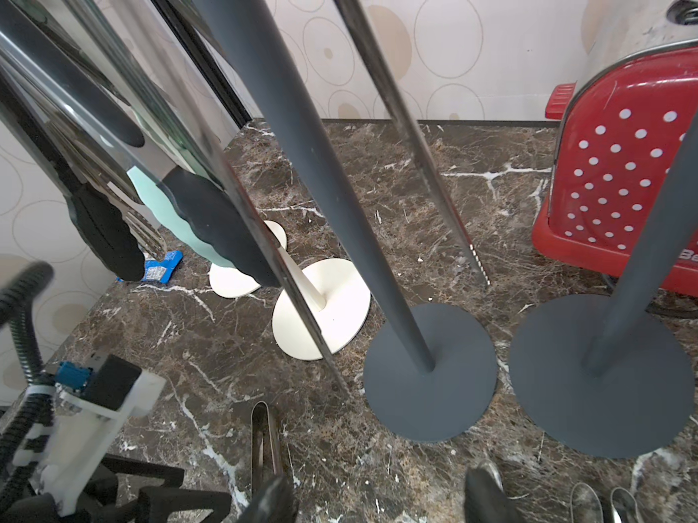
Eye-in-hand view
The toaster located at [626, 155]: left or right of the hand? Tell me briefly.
The toaster located at [626, 155] lies to the gripper's right.
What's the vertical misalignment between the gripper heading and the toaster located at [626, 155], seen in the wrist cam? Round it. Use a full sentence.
To bring the jaws onto the toaster located at [626, 155] vertically in the wrist view, the gripper should travel 7 centimetres up.
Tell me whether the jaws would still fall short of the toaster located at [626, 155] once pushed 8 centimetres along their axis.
Yep
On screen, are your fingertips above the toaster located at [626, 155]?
Nope.
